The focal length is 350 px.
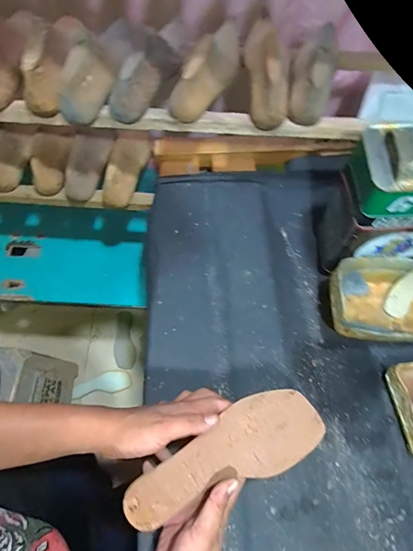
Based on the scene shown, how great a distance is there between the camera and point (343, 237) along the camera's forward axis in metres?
0.522

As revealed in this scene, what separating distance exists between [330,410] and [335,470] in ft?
0.271

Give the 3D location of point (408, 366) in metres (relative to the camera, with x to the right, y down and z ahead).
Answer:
(0.294, 0.132, 0.505)

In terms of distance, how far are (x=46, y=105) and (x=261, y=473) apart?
1.866ft

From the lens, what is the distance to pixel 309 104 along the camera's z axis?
502 millimetres

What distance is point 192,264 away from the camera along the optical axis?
2.046 feet

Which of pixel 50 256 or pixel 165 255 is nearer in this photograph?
pixel 165 255

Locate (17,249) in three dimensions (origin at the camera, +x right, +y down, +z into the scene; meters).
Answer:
(-0.517, -0.071, 0.951)

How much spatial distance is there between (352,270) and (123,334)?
1107mm

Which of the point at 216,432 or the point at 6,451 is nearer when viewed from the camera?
the point at 6,451

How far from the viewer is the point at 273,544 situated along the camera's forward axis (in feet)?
1.475

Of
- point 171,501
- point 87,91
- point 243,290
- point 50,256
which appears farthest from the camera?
point 50,256

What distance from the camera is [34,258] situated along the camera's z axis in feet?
3.094

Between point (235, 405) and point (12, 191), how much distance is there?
61.2 centimetres

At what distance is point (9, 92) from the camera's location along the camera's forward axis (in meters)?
0.520

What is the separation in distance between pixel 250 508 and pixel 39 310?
1.298m

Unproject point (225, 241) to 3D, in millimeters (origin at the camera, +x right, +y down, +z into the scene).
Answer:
(36, -63, 649)

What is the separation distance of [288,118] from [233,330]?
1.117ft

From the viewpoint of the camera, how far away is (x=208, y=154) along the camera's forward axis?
2.395ft

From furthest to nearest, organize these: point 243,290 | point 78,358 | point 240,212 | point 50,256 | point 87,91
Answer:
point 78,358 > point 50,256 > point 240,212 > point 243,290 > point 87,91

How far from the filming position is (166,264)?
61.5 cm

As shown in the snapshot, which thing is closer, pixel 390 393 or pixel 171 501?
pixel 171 501

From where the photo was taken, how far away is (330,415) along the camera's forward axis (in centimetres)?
54.3
